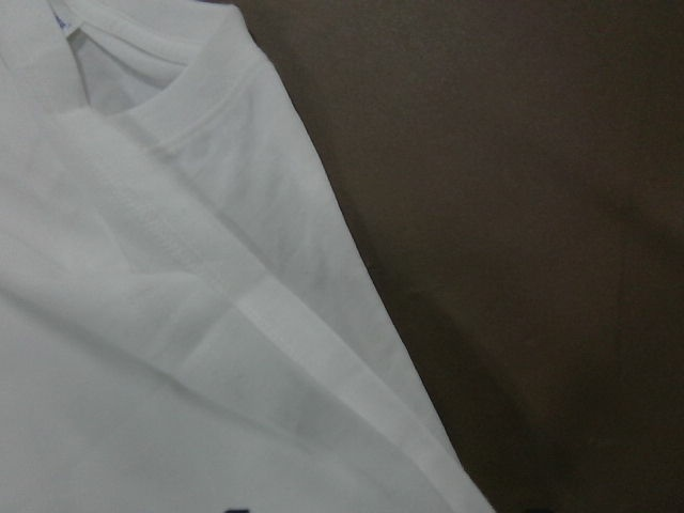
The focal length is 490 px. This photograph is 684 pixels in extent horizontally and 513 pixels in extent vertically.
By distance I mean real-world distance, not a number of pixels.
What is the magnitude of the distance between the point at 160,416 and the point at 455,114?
0.162 metres

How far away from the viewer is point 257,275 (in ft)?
0.620

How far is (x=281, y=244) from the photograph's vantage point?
190 millimetres

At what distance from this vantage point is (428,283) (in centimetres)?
17.5

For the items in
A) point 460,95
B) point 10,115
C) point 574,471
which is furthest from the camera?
point 10,115

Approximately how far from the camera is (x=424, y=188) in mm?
179

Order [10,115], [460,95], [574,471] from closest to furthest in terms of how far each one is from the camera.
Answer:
[574,471]
[460,95]
[10,115]

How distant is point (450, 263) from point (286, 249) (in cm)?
6.1

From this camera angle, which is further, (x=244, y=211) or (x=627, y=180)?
(x=244, y=211)

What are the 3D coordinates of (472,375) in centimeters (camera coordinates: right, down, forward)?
(4.4, 4.1, 16.8)

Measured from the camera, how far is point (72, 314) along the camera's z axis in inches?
7.93

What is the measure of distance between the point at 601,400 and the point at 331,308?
9.3 cm

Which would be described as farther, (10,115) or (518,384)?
(10,115)

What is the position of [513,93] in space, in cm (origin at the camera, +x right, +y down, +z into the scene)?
(5.9, -5.6, 17.3)

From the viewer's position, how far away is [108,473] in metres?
0.201

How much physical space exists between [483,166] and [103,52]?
0.578 ft

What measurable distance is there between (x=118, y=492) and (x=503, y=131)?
0.669 ft

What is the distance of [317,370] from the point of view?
0.580ft

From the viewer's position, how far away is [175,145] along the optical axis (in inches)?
8.11

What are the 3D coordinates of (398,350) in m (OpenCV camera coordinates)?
(0.019, 0.034, 0.175)

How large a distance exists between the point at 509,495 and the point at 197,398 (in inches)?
4.59

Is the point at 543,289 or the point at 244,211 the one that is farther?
the point at 244,211

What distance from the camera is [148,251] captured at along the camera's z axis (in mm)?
198
